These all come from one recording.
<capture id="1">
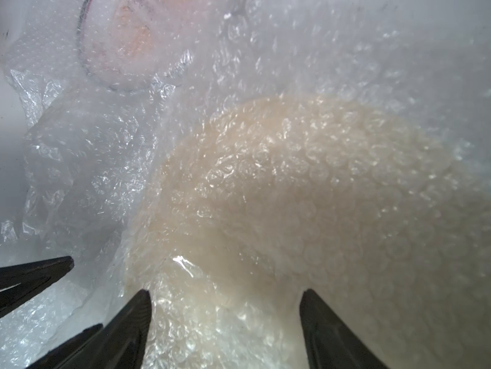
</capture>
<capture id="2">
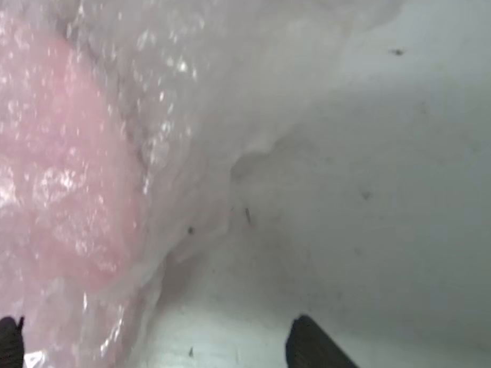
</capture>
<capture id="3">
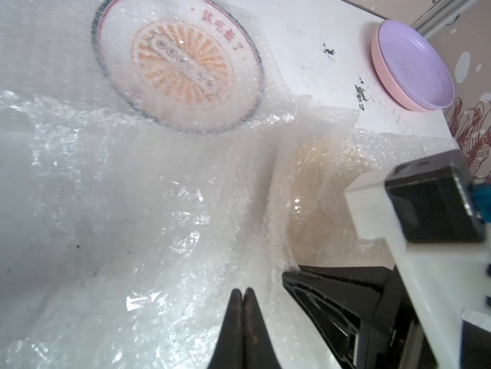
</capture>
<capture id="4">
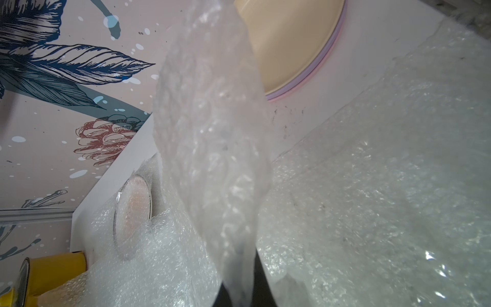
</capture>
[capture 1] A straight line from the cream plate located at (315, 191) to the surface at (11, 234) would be 12.7 inches long.
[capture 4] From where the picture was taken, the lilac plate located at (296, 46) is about 8.8 inches away.
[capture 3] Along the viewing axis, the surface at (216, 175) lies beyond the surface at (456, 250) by 5.1 inches.
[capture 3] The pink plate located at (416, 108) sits 15.6 inches from the camera.
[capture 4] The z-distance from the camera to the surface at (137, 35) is 14.7 inches.
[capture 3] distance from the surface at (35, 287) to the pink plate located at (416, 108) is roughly 22.5 inches
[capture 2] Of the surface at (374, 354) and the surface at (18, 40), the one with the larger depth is the surface at (374, 354).
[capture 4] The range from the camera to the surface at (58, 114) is 17.4 inches.
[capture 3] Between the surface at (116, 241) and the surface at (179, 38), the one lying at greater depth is the surface at (179, 38).
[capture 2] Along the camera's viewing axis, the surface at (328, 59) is 6.5 inches out.
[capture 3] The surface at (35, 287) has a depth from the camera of 5.5 inches.
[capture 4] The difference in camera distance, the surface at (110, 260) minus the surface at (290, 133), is 8.9 inches.
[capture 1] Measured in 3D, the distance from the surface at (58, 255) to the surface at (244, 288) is 7.4 inches.
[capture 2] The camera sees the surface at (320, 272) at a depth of 6.4 inches.
